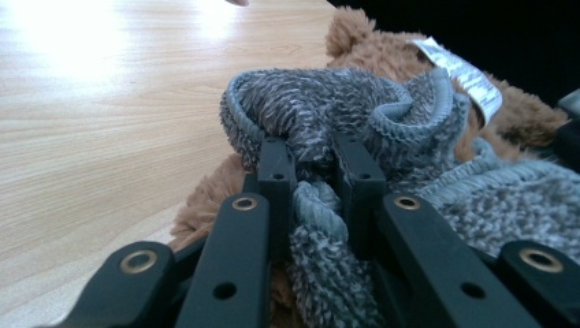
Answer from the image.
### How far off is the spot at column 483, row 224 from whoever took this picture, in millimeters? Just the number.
91

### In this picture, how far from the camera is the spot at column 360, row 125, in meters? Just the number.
0.124

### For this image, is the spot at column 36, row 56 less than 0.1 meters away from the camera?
No.

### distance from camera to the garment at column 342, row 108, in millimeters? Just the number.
124

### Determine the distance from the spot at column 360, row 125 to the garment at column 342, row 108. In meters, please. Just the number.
0.010

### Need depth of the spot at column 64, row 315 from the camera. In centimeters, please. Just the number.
13.5

